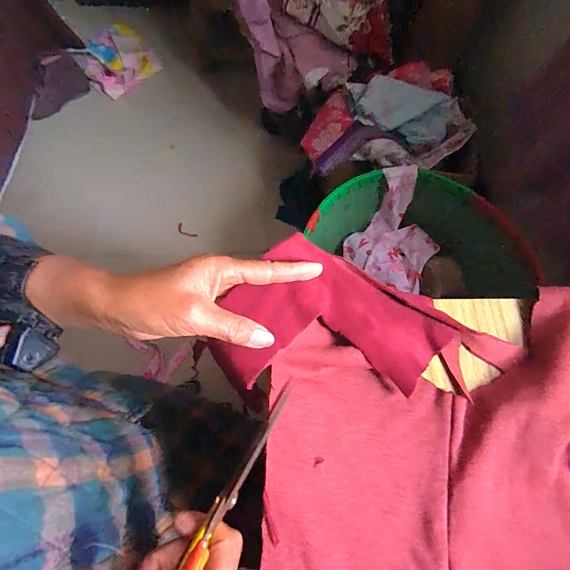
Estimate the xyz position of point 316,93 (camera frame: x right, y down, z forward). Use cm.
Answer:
(10.0, -59.0, 101.9)

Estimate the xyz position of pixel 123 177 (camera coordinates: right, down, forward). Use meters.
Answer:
(-0.790, -0.527, 1.633)

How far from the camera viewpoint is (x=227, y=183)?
1.682 meters

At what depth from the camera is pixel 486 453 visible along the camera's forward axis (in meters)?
0.258

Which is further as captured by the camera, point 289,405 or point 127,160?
point 127,160

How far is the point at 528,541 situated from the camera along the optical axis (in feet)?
0.823

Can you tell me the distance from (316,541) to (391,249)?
0.672 m

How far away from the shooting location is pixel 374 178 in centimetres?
75.1

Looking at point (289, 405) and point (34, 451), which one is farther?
point (289, 405)

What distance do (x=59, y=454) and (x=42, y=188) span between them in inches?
70.91

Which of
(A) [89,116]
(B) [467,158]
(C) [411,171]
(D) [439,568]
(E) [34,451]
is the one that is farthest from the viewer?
(A) [89,116]

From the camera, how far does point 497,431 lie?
260mm

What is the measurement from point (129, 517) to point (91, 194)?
173.4 centimetres

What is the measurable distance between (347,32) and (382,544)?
1109mm

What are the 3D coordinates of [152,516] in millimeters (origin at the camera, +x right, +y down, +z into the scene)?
(-117, 205, 291)

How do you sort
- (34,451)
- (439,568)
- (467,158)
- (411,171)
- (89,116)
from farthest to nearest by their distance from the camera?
(89,116) → (467,158) → (411,171) → (439,568) → (34,451)

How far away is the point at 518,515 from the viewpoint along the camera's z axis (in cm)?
25.4

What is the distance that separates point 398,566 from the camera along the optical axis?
241 millimetres

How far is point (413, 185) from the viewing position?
2.529 ft

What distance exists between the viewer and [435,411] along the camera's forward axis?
0.277m

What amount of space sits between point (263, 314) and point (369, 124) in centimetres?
76.2

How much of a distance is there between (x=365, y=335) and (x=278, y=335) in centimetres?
7.4

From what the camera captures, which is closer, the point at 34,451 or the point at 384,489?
the point at 34,451
